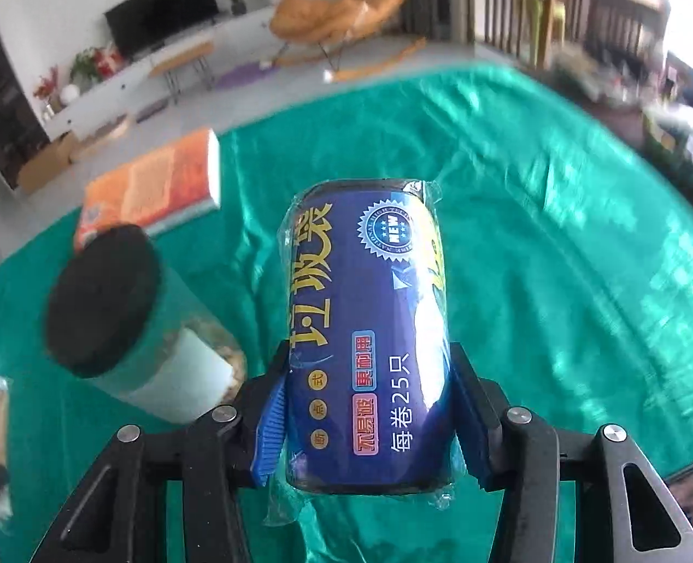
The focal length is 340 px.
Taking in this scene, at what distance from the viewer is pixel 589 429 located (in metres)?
0.149

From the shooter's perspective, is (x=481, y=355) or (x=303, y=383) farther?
(x=481, y=355)

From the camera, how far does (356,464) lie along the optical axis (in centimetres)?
8.3

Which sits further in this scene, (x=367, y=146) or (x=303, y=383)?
(x=367, y=146)

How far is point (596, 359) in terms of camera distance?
171mm

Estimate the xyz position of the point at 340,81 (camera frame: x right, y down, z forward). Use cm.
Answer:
(-4.6, -110.4, 163.2)

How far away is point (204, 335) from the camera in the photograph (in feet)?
0.569

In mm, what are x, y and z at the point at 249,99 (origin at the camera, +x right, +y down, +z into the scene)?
(-585, -1053, 1710)

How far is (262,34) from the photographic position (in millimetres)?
2003

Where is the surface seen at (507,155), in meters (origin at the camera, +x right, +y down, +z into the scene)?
(0.159, -0.124, 0.292)

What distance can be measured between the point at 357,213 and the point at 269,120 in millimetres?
367

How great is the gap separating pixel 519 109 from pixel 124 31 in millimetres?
2956

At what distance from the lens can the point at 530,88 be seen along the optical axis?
37.3cm

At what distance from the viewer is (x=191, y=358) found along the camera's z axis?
0.159 m

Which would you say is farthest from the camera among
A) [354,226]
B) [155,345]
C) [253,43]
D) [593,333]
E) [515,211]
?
[253,43]

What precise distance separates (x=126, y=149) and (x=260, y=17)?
4.505ft

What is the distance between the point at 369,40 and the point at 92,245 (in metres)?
2.586

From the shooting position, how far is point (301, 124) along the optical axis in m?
0.381

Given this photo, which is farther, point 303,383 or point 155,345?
point 155,345

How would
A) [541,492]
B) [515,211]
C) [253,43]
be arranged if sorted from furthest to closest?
[253,43], [515,211], [541,492]

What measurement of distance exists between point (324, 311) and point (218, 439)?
0.157ft

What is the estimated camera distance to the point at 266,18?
191.8cm

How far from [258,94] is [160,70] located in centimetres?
92.2
